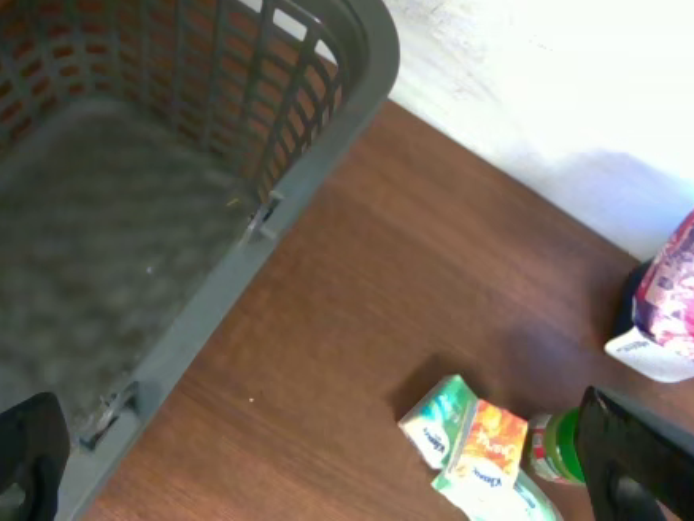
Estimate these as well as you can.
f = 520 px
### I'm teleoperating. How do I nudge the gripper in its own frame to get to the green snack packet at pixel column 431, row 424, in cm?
9.7 centimeters right / 29.1 centimeters down / 27.8 centimeters forward

